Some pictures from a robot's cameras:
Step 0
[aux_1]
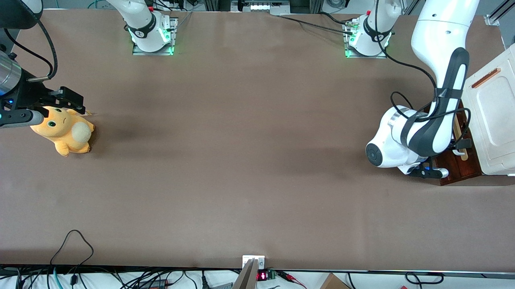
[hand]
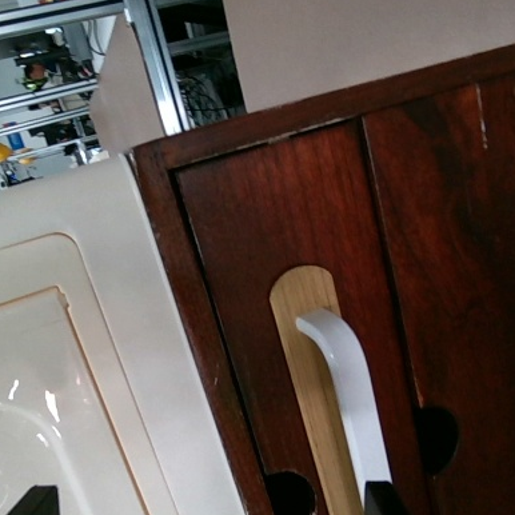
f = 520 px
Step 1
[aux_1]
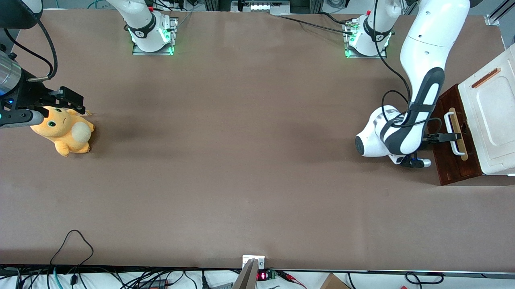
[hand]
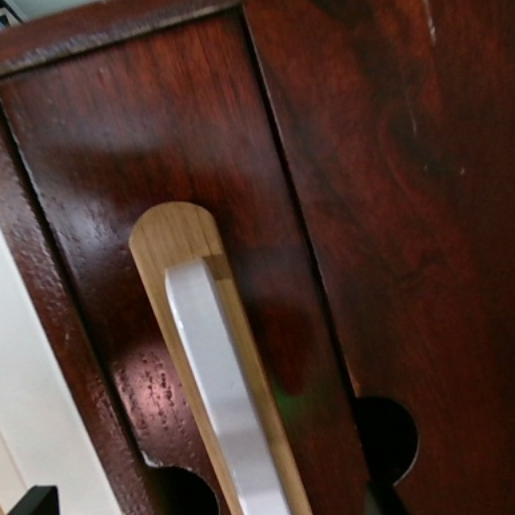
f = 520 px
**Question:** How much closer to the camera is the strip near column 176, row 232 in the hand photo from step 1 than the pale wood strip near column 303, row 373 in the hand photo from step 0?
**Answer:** 57mm

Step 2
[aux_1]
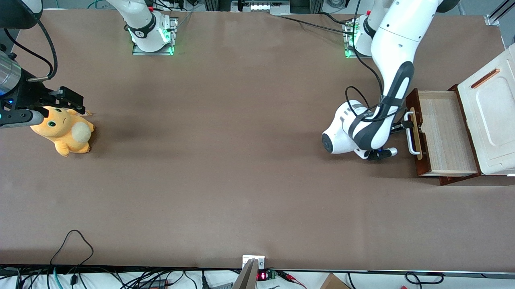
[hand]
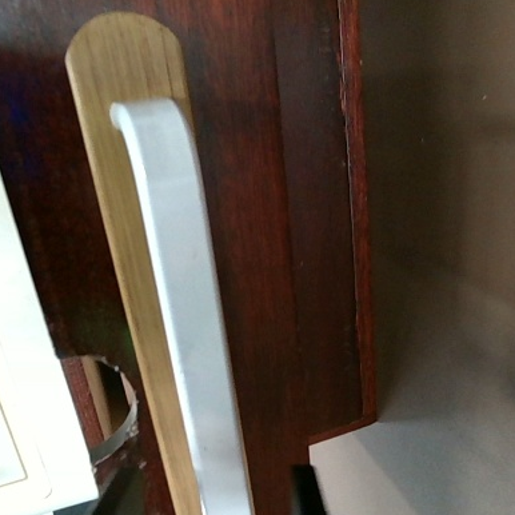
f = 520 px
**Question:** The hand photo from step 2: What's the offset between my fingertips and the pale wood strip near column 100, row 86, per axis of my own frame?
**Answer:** left: 24mm, then up: 110mm, then back: 17mm

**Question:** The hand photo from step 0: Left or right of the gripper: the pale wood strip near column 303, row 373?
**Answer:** right

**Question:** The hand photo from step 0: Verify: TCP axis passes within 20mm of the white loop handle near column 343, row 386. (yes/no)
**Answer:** no

